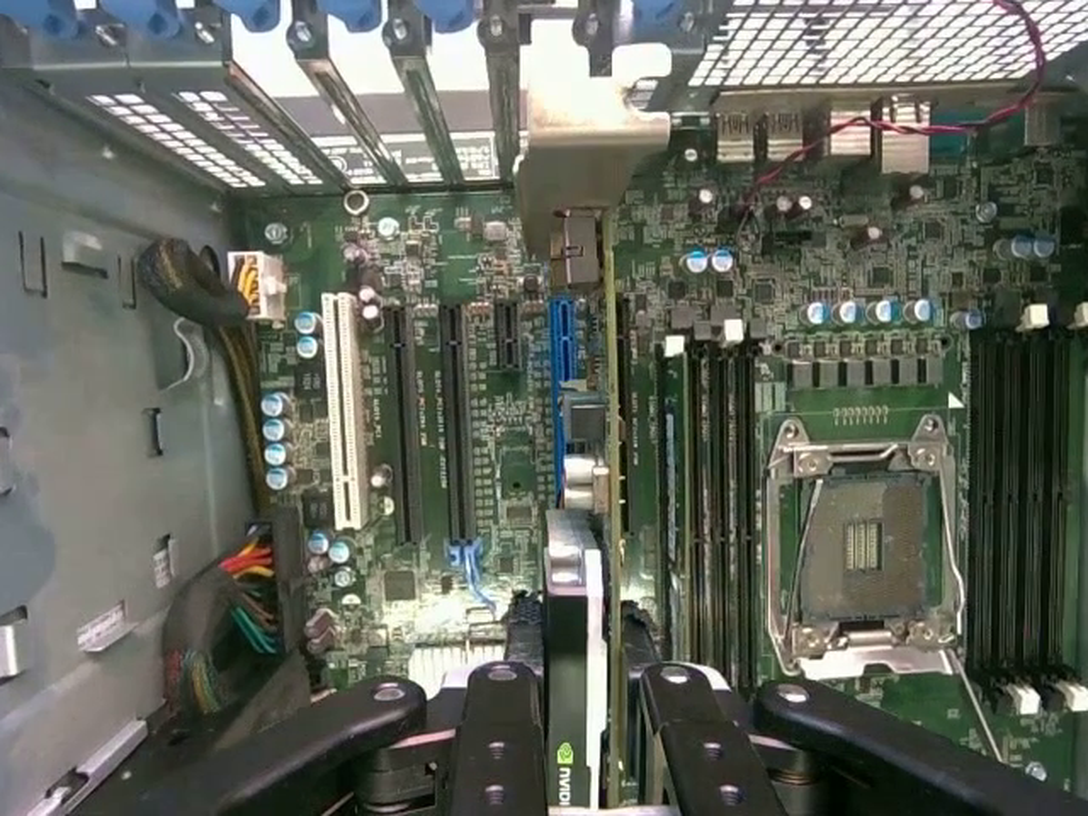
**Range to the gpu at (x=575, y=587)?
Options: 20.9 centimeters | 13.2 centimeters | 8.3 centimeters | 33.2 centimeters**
13.2 centimeters

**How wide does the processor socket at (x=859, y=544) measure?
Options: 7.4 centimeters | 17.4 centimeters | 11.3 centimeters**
7.4 centimeters

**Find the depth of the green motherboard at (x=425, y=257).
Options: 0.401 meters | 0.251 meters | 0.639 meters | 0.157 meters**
0.251 meters

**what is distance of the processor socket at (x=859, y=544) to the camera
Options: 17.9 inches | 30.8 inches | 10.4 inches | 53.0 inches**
10.4 inches

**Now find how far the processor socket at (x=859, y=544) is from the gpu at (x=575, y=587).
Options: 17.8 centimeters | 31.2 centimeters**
17.8 centimeters

